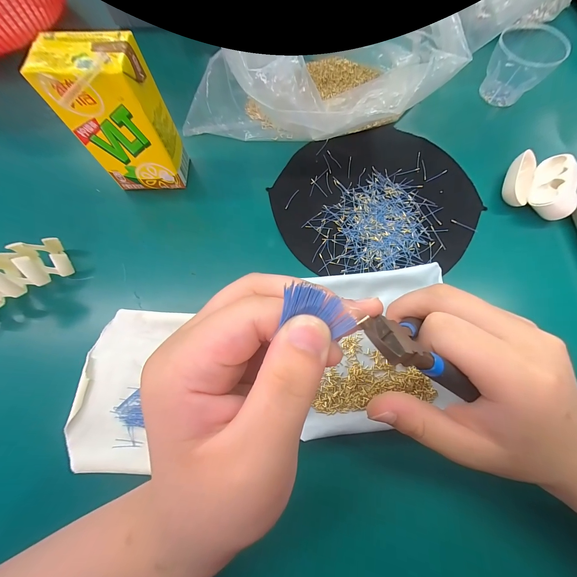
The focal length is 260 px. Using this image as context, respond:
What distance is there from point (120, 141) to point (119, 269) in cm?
12.8

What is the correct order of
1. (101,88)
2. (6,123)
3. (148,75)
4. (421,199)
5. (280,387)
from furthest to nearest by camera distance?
(6,123)
(421,199)
(148,75)
(101,88)
(280,387)

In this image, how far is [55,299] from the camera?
258 millimetres

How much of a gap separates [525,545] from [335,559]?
0.417 ft

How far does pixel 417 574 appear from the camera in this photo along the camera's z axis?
0.174 m

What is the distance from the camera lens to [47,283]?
0.233 meters

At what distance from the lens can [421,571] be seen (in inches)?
6.84

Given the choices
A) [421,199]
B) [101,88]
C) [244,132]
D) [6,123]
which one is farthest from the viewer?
[6,123]

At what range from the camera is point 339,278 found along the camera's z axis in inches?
8.90

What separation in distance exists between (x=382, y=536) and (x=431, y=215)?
26.4 cm

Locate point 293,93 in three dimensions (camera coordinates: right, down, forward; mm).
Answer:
(4, -158, 211)

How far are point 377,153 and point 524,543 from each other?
33.4 cm

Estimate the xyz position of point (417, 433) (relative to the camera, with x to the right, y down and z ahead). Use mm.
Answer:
(60, 67, 121)

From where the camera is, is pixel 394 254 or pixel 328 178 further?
pixel 328 178

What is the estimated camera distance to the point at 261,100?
21.4 cm

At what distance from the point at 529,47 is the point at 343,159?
0.234 meters

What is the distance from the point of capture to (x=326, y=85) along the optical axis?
30.6 cm

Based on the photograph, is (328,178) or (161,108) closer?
(161,108)

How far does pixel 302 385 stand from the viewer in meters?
0.078

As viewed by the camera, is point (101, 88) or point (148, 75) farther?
point (148, 75)

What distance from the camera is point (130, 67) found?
174 millimetres

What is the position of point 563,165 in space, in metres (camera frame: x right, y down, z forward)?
(0.249, -0.111, 0.237)

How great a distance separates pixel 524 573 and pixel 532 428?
0.150m
